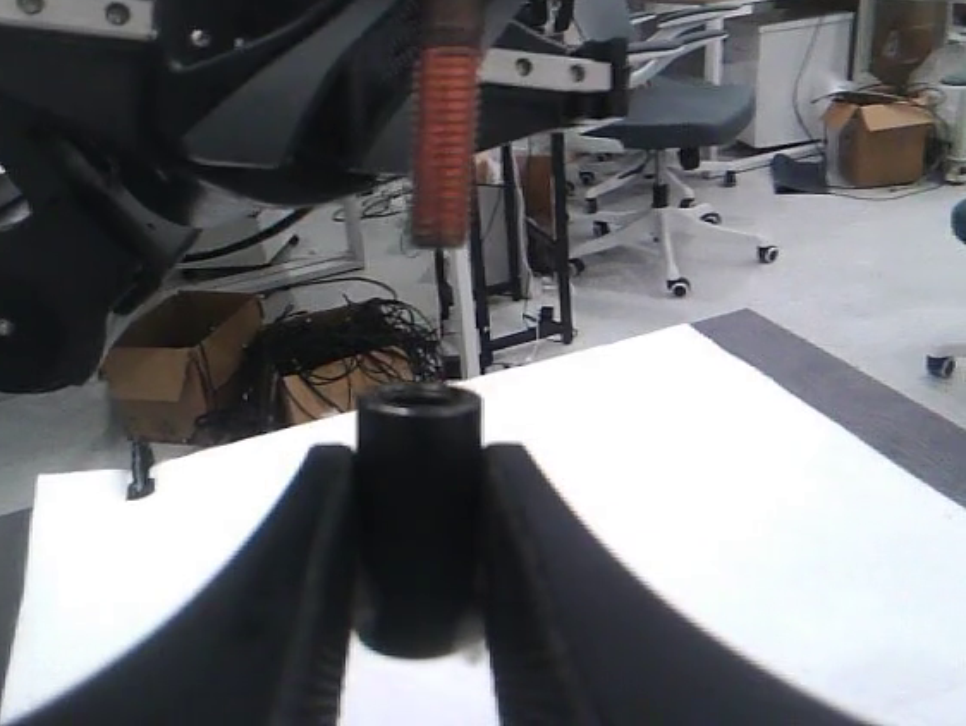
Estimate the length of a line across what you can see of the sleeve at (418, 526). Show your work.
Physical size ≈ 3.5 cm
Edge pixels: (418, 382), (418, 658)
Size in pixels = 658 - 382 = 276 px
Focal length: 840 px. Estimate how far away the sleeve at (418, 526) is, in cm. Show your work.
Depth = focal length × physical size / size in pixels = 840 × 3.5 / 276 = 10.7 cm
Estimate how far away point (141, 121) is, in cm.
16.7
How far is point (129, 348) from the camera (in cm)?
208.8
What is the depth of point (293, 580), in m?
0.081
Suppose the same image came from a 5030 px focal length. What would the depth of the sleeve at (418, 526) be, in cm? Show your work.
Depth = focal length × physical size / size in pixels = 5030 × 3.5 / 276 = 63.8 cm
